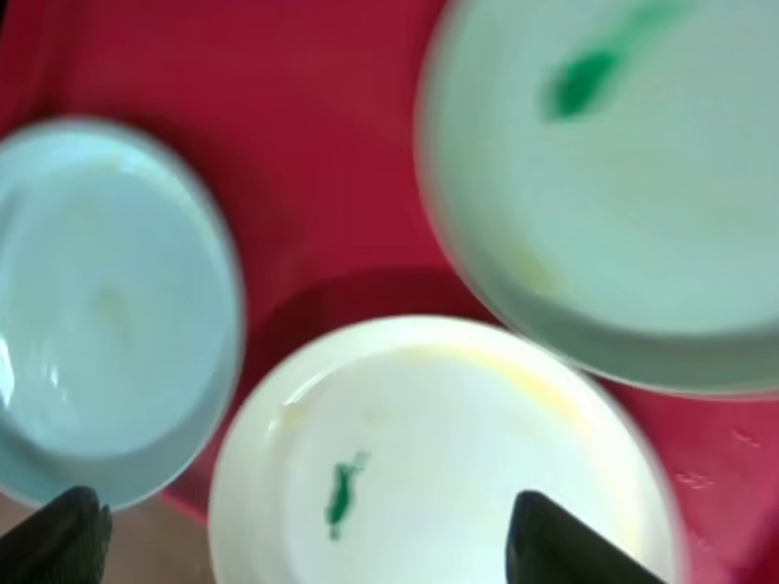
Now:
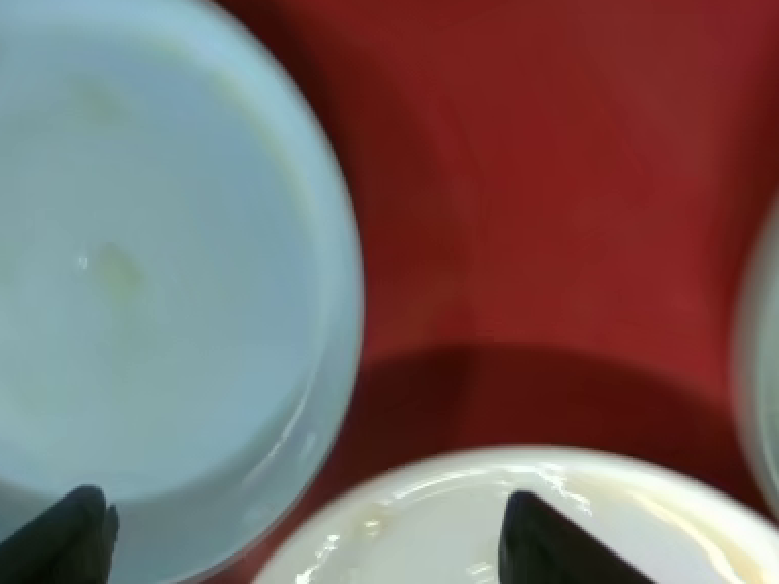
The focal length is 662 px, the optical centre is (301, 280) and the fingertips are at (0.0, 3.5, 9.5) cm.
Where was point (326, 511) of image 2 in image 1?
[255, 413]
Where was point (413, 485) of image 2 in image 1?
[305, 381]
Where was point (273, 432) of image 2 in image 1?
[215, 373]
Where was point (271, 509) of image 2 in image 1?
[216, 417]
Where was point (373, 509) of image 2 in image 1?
[286, 409]
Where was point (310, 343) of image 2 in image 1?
[223, 313]
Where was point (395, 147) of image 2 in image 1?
[242, 183]
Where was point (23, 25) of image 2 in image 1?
[36, 174]
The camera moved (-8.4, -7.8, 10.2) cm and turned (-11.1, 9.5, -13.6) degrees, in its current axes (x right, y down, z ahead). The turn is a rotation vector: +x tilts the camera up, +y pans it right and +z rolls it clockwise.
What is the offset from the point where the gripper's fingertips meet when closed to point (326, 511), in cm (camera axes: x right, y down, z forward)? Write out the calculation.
Same point in image 1: (255, 413)
Lens distortion: small
Corrected for the turn = (255, 413) rotated by (11.1, -9.5, 13.6) degrees = (130, 258)
Shift in y = 258 - 511 = -253 px
Pixels from centre = 258 - 280 = -22 px
Depth = (focal length * move down - pixels from centre * move ahead) / shift = (662 * (-7.8) - (-22) * 10.2) / (-253) = (-5163.6 - (-224.4)) / (-253) = -4939.2 / (-253) = 19.5 cm
Right of the camera = (x - centre x) * depth / focal length = (326 - 301) * 19.5 / 662 = 0.7 cm
Down from the camera = (y - centre y) * depth / focal length = (511 - 280) * 19.5 / 662 = 6.8 cm
Offset = (right, down, depth) - fingertips = (0.7, 6.8, 19.5) - (0.0, 3.5, 9.5) = (0.7, 3.3, 10.0) cm
Is that point where the fingertips would close? no
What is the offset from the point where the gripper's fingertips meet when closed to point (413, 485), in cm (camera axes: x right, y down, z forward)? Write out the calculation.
Same point in image 1: (305, 381)
Lens distortion: small
Corrected for the turn = (305, 381) rotated by (11.1, -9.5, 13.6) degrees = (187, 238)
Shift in y = 238 - 485 = -247 px
Pixels from centre = 238 - 280 = -42 px
Depth = (focal length * move down - pixels from centre * move ahead) / shift = (662 * (-7.8) - (-42) * 10.2) / (-247) = (-5163.6 - (-428.4)) / (-247) = -4735.2 / (-247) = 19.2 cm
Right of the camera = (x - centre x) * depth / focal length = (413 - 301) * 19.2 / 662 = 3.2 cm
Down from the camera = (y - centre y) * depth / focal length = (485 - 280) * 19.2 / 662 = 5.9 cm
Offset = (right, down, depth) - fingertips = (3.2, 5.9, 19.2) - (0.0, 3.5, 9.5) = (3.2, 2.4, 9.7) cm
Is that point where the fingertips would close? no
